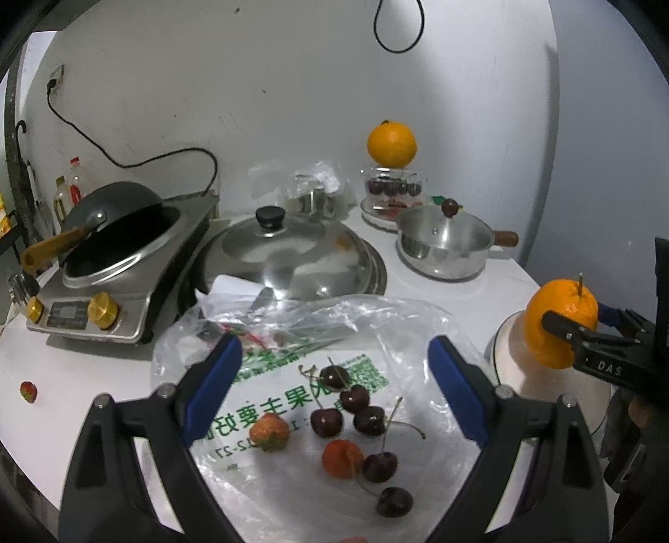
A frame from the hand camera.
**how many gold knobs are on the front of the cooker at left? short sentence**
There are two gold knobs on the front of the cooker.

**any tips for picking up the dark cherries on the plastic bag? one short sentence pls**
Grip them lightly so the soft fruit isn't crushed, and avoid snagging the bag.

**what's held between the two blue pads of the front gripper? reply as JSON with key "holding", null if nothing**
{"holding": null}

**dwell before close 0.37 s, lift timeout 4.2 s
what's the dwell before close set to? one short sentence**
The dwell before close is 0.37 s.

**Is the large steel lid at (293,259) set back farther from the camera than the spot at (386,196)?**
No

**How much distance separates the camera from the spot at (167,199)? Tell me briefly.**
56.3cm or so.

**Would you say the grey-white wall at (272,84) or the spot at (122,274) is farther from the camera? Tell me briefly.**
It would be the grey-white wall at (272,84).

